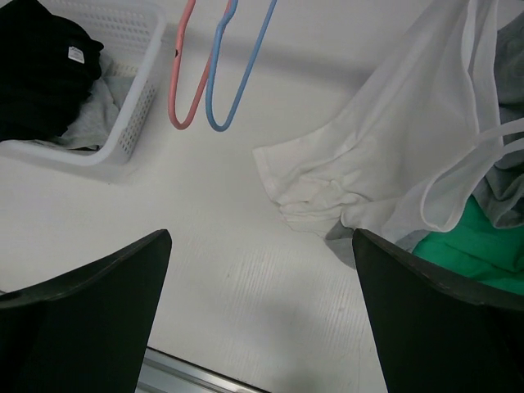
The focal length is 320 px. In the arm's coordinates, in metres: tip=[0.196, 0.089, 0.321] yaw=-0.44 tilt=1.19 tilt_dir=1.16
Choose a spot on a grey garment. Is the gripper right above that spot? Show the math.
Grey garment: at (339, 237)
Going straight down, the gripper lands at: (280, 281)
Error right in the image ~ 0.085 m
Error up in the image ~ 0.057 m
Image right, in the arm's axes = (cos(yaw), sin(yaw)) = (cos(-0.44), sin(-0.44)) = (0.905, -0.426)
Image up, in the arm's axes = (-sin(yaw), cos(yaw)) = (0.426, 0.905)
Move = error right * image right + error up * image up = 0.085 * (0.905, -0.426) + 0.057 * (0.426, 0.905) = (0.101, 0.015) m
New position = tip + move = (0.196, 0.089) + (0.101, 0.015) = (0.297, 0.104) m
Length of the move = sqrt(0.101**2 + 0.015**2) = 0.102 m
Lined up (within 0.02 m)? 0.102 >= 0.02, so no
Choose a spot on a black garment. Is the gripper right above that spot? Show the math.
Black garment: at (44, 83)
Going straight down, the gripper lands at: (280, 281)
Error right in the image ~ -0.299 m
Error up in the image ~ 0.241 m
Image right, in the arm's axes = (cos(yaw), sin(yaw)) = (cos(-0.44), sin(-0.44)) = (0.905, -0.426)
Image up, in the arm's axes = (-sin(yaw), cos(yaw)) = (0.426, 0.905)
Move = error right * image right + error up * image up = -0.299 * (0.905, -0.426) + 0.241 * (0.426, 0.905) = (-0.168, 0.345) m
New position = tip + move = (0.196, 0.089) + (-0.168, 0.345) = (0.028, 0.434) m
Length of the move = sqrt((-0.168)**2 + 0.345**2) = 0.384 m
Lined up (within 0.02 m)? 0.384 >= 0.02, so no
